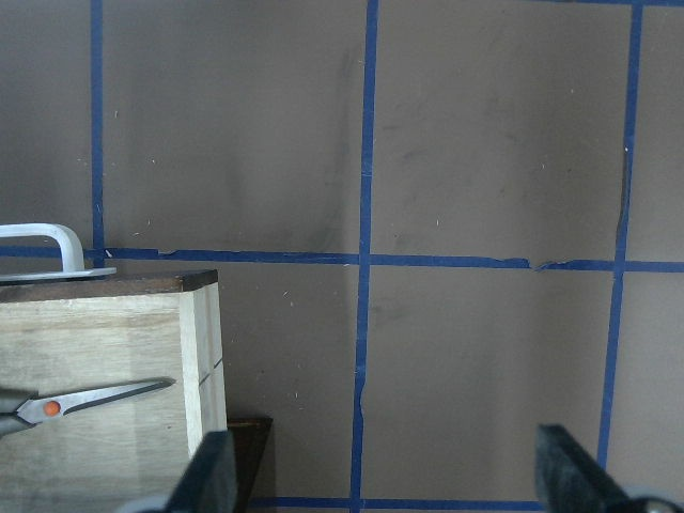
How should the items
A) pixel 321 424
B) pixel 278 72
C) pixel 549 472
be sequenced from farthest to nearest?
pixel 321 424, pixel 278 72, pixel 549 472

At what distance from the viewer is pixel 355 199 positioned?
44.9cm

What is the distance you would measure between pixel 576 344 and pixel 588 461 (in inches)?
14.98

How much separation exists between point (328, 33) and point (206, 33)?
106 mm

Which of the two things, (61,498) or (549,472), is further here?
(61,498)

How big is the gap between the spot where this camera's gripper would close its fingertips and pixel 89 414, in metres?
0.265

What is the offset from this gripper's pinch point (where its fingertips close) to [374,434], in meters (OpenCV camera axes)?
(0.018, 0.110, 0.313)

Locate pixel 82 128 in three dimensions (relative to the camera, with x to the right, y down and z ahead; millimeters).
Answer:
(-231, -115, 439)

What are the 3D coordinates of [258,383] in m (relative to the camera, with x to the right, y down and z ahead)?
(-0.080, 0.117, 0.467)

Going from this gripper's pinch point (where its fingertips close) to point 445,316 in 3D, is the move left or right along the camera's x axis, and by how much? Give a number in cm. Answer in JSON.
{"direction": "right", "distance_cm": 8.2}

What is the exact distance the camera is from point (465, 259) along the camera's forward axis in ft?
1.496

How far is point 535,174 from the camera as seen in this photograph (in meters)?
0.448

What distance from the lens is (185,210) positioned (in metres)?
0.448

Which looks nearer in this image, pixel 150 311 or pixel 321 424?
pixel 150 311

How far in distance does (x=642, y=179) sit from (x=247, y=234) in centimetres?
36.3

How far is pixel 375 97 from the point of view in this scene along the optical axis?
0.439m

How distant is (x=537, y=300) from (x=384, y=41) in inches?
10.73

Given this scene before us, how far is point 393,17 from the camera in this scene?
16.99 inches

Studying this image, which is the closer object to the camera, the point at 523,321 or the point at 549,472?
the point at 549,472

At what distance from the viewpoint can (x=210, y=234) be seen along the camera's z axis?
0.451 m

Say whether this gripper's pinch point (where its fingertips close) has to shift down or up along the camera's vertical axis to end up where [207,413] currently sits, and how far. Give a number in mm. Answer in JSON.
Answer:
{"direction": "down", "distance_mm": 38}

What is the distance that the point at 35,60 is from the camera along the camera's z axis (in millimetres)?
432

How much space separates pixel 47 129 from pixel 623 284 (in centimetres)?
54.2

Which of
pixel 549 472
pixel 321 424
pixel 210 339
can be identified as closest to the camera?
pixel 549 472

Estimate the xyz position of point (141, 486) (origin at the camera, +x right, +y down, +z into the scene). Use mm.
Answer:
(-139, 158, 342)

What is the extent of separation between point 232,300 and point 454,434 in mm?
246

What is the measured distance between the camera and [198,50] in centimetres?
43.3
